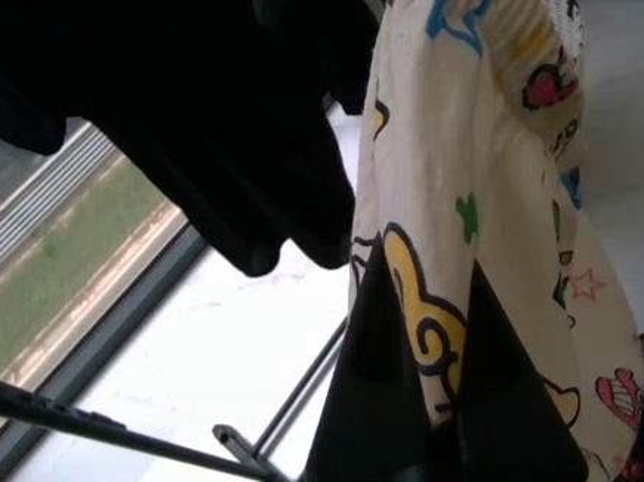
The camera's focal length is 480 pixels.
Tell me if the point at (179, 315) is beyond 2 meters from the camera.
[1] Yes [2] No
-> 2
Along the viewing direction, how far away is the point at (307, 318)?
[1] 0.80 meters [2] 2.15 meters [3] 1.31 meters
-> 3
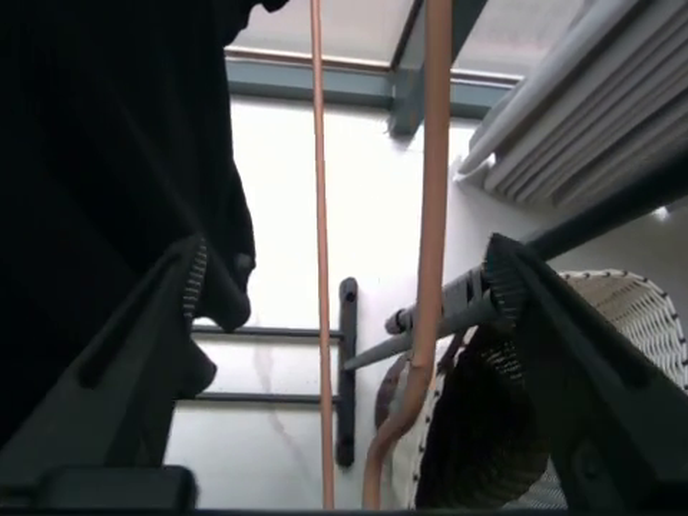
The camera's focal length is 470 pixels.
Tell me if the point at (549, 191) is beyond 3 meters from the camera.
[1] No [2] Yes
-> 1
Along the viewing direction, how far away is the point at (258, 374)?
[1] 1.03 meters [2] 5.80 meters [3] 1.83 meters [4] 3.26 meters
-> 1
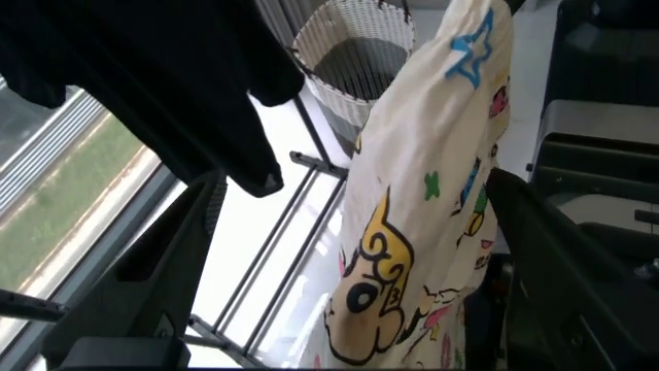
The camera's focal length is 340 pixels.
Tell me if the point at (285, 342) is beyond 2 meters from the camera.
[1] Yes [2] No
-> 2
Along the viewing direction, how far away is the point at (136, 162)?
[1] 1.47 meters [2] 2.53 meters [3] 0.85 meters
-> 1
